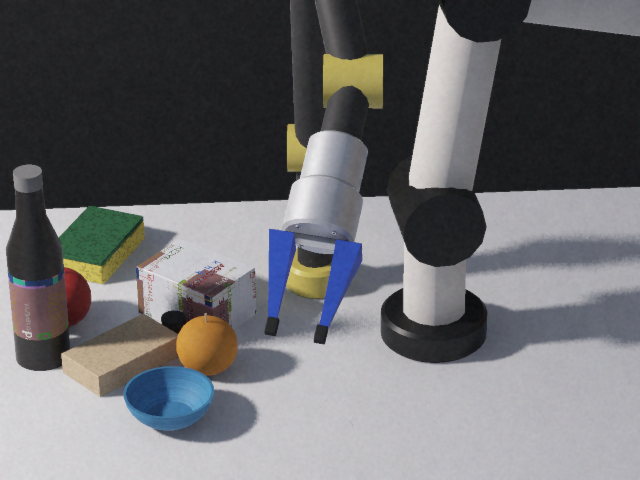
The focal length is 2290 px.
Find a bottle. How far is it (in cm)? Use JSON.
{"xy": [36, 278], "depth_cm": 242.6}
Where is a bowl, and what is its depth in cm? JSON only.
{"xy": [169, 397], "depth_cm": 243.0}
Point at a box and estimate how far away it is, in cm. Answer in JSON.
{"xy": [120, 354], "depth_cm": 246.5}
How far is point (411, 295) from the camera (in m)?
2.487
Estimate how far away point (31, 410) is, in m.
2.423
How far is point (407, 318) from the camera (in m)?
2.505
